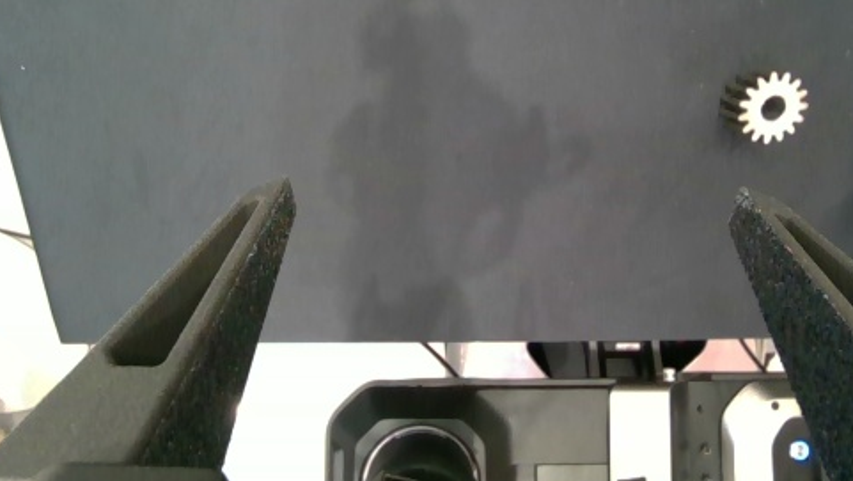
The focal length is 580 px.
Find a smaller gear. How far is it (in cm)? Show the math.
Pixel: (761, 103)
Edges: (760, 75), (769, 140)
Span in the image = sqrt((769 - 760)^2 + (140 - 75)^2) = 66 px
Physical span ≈ 4.0 cm
Distance from the camera = focal length * physical span / span in the image = 580 * 4.0 / 66 = 35.2 cm
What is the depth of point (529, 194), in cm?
37.8
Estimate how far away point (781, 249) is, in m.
0.105
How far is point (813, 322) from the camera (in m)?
0.095
